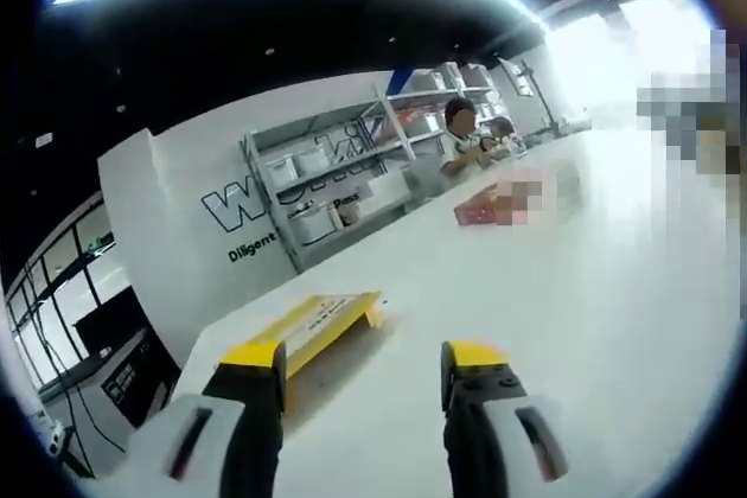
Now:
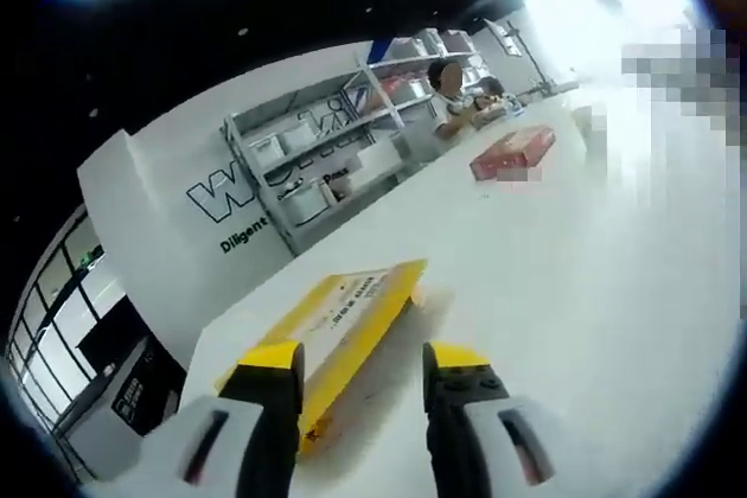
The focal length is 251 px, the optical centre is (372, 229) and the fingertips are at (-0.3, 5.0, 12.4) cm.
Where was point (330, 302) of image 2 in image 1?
[311, 315]
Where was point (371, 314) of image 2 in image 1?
[331, 328]
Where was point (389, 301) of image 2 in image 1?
[345, 320]
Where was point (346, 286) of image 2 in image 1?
[325, 304]
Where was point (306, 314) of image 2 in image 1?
[290, 323]
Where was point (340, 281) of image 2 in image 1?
[322, 300]
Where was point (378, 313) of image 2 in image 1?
[335, 328]
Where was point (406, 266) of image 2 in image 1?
[367, 295]
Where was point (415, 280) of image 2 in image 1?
[370, 305]
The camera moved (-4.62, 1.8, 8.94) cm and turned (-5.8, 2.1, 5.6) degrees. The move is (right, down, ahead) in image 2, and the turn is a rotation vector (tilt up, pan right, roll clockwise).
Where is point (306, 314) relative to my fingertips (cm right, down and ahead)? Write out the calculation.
In image 1: (290, 323)
Lens distortion: too large to triangulate
Estimated depth ≈ 32.1 cm
Right of the camera ≈ -9.0 cm
Down from the camera ≈ 11.7 cm
From the fingertips = (right, down, depth) - fingertips = (-9.0, 11.7, 32.1) - (-0.3, 5.0, 12.4) = (-8.7, 6.7, 19.7) cm
Between the fingers? no
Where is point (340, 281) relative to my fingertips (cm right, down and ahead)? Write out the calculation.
In image 1: (322, 300)
Lens distortion: too large to triangulate
Estimated depth ≈ 35.6 cm
Right of the camera = (x - centre x) * depth / focal length = (340 - 372) * 35.6 / 251 = -4.5 cm
Down from the camera = (y - centre y) * depth / focal length = (281 - 229) * 35.6 / 251 = 7.4 cm
From the fingertips = (right, down, depth) - fingertips = (-4.5, 7.4, 35.6) - (-0.3, 5.0, 12.4) = (-4.2, 2.4, 23.2) cm
Between the fingers? no
